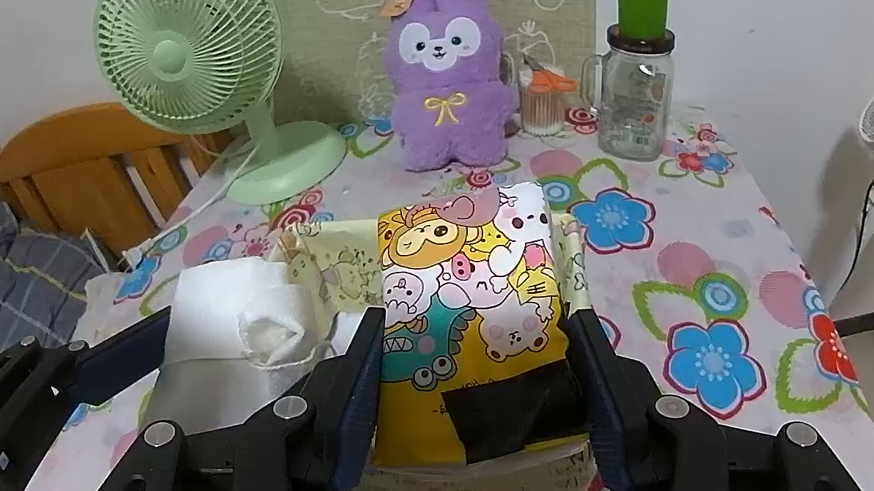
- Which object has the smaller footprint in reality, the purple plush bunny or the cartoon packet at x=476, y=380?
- The cartoon packet.
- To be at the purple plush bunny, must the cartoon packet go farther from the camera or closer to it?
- Farther.
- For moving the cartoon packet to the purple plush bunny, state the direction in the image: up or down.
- Up.
